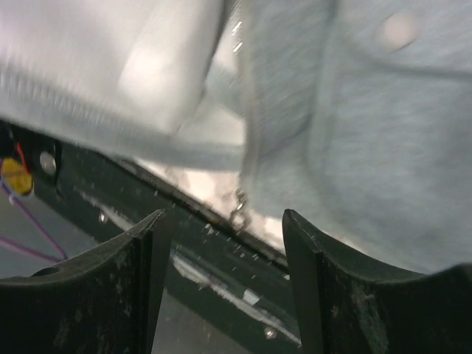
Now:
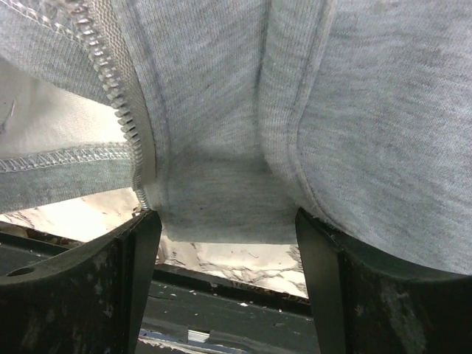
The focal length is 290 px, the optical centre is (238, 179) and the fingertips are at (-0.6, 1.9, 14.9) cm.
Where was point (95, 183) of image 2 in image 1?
[217, 165]
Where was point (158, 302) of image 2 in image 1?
[230, 259]
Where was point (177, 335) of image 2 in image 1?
[236, 291]
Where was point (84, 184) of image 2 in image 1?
[211, 164]
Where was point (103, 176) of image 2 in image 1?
[223, 160]
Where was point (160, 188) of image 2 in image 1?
[251, 179]
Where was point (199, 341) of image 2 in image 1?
[250, 303]
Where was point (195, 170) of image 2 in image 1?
[273, 169]
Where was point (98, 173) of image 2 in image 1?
[219, 160]
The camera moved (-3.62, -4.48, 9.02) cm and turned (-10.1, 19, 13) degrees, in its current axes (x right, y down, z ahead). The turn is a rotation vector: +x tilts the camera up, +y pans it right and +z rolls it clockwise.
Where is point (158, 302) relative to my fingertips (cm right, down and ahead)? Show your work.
Match in image 1: (230, 259)
Lens distortion: small
With the camera's turn undone = (230, 259) rotated by (10.1, -19, -13) degrees = (145, 220)
Shift in y = 220 - 302 = -82 px
Pixels from centre = 220 - 179 = 41 px
Depth = (focal length * move down - pixels from centre * move ahead) / shift = (290 * (-4.48) - 41 * 9.02) / (-82) = (-1299.2 - 369.82) / (-82) = -1669.02 / (-82) = 20.4 cm
Right of the camera = (x - centre x) * depth / focal length = (158 - 238) * 20.4 / 290 = -5.6 cm
Down from the camera = (y - centre y) * depth / focal length = (302 - 179) * 20.4 / 290 = 8.7 cm
From the fingertips = (right, down, depth) - fingertips = (-5.6, 8.7, 20.4) - (-0.6, 1.9, 14.9) = (-5.0, 6.8, 5.5) cm
If I closed now, would that point be between the fingertips? no
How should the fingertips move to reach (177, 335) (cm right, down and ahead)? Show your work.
Match in image 1: (236, 291)
Lens distortion: small
With the camera's turn undone = (236, 291) rotated by (10.1, -19, -13) degrees = (159, 248)
Shift in y = 248 - 335 = -87 px
Pixels from centre = 248 - 179 = 69 px
Depth = (focal length * move down - pixels from centre * move ahead) / shift = (290 * (-4.48) - 69 * 9.02) / (-87) = (-1299.2 - 622.38) / (-87) = -1921.58 / (-87) = 22.1 cm
Right of the camera = (x - centre x) * depth / focal length = (177 - 238) * 22.1 / 290 = -4.6 cm
Down from the camera = (y - centre y) * depth / focal length = (335 - 179) * 22.1 / 290 = 11.9 cm
From the fingertips = (right, down, depth) - fingertips = (-4.6, 11.9, 22.1) - (-0.6, 1.9, 14.9) = (-4.0, 10.0, 7.2) cm
If I closed now, would that point be between the fingertips? no
